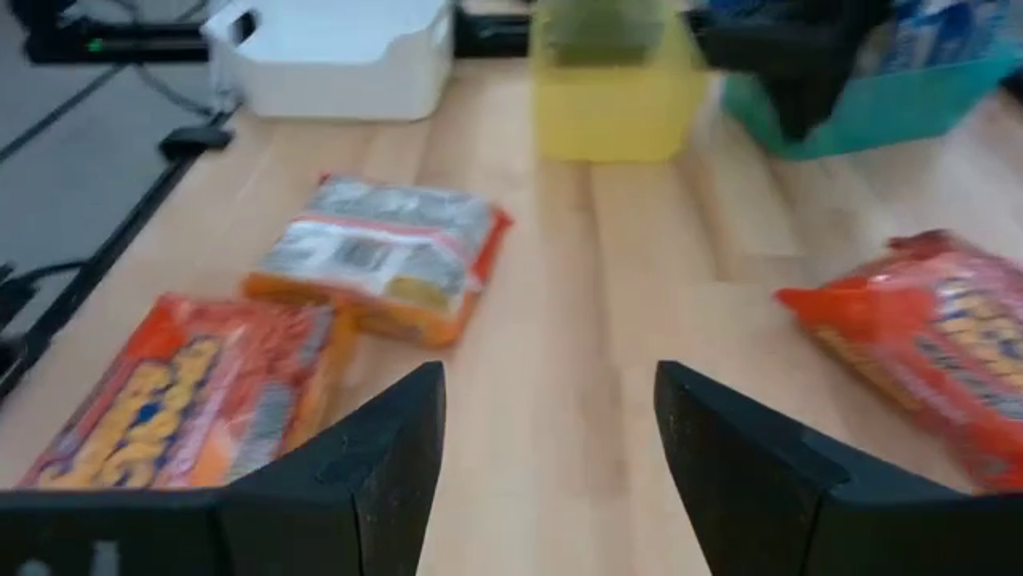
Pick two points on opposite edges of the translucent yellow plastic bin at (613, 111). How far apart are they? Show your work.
Real size ≈ 12.1 cm
Opposite edges: (534, 84), (707, 81)
Size in pixels = √((707 − 534)² + (84 − 81)²) = 173 px
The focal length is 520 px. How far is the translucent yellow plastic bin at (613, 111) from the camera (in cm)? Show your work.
Depth = focal length × real size ÷ size in pixels = 520 × 12.1 ÷ 173 = 36.4 cm
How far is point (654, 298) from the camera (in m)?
0.316
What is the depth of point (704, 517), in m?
0.085
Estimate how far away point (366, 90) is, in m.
0.445
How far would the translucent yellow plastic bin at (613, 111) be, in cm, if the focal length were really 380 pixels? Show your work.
Depth = focal length × real size ÷ size in pixels = 380 × 12.1 ÷ 173 = 26.6 cm
